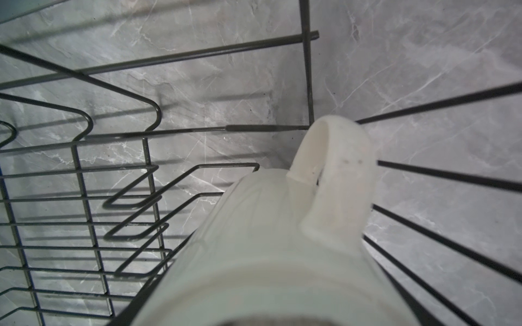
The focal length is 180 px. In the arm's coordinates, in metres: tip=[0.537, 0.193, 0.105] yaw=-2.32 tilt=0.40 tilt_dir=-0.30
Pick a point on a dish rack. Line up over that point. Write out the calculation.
Dish rack: pixel (126, 315)
Spot straight below the gripper: (286, 204)
Error right in the picture ≈ -0.036 m
Error up in the picture ≈ 0.010 m (measured in the arm's xy plane; from this camera angle, the point appears below the landing spot)
Picture right, in the arm's axes = (cos(yaw), sin(yaw)) = (cos(-2.32), sin(-2.32)) = (-0.681, -0.732)
Picture up, in the arm's axes = (-sin(yaw), cos(yaw)) = (0.732, -0.681)
Move = error right * picture right + error up * picture up = -0.036 * (-0.681, -0.732) + 0.010 * (0.732, -0.681) = (0.032, 0.020) m
Target = tip + move = (0.537, 0.193) + (0.032, 0.020) = (0.569, 0.213) m
Distance to move = sqrt(0.032^2 + 0.020^2) = 0.038 m
Lined up before moving (within 0.02 m)? 0.038 >= 0.02, so no
